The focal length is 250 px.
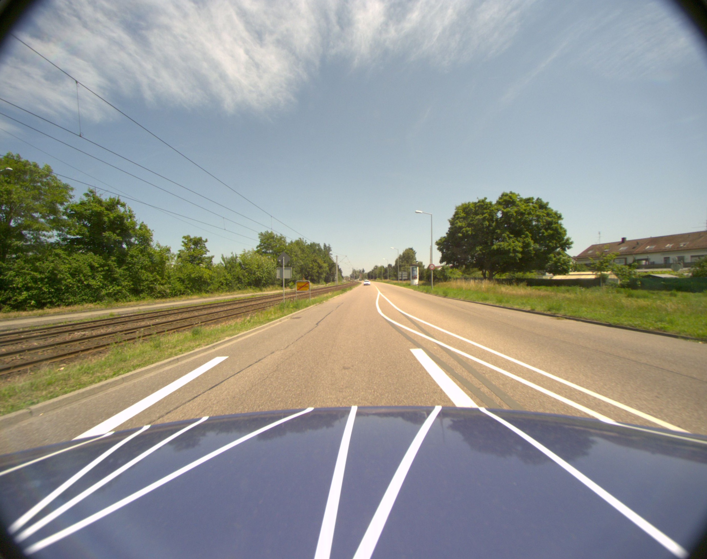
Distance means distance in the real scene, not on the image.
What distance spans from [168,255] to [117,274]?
165 inches

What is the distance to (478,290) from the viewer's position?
23509 mm

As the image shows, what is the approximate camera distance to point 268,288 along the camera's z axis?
43343 millimetres

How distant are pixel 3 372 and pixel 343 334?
25.0 feet

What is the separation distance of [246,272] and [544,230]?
42.6 meters

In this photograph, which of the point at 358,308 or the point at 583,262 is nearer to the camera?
the point at 358,308

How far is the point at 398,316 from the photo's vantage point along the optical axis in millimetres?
11081

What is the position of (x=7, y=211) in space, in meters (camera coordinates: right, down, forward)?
(-20.69, -4.20, 14.77)

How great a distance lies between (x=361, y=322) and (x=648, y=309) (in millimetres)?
11091

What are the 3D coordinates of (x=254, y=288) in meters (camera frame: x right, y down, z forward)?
(-15.99, 1.02, 39.40)

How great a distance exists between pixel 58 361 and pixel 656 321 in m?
16.7

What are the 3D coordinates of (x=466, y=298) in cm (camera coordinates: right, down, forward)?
(792, 115, 1768)

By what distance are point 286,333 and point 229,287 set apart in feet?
95.1

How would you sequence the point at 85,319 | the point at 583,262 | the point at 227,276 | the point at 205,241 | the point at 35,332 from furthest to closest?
the point at 583,262, the point at 227,276, the point at 205,241, the point at 85,319, the point at 35,332

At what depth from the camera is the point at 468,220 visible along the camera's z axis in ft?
133

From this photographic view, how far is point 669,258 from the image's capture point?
160 feet

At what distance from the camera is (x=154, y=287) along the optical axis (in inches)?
870

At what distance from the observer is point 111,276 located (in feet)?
60.5

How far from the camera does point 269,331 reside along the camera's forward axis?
339 inches

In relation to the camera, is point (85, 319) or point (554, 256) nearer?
point (85, 319)

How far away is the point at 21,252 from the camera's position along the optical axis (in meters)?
14.9

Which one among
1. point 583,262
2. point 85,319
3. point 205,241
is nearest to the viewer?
point 85,319

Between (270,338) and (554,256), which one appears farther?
(554,256)
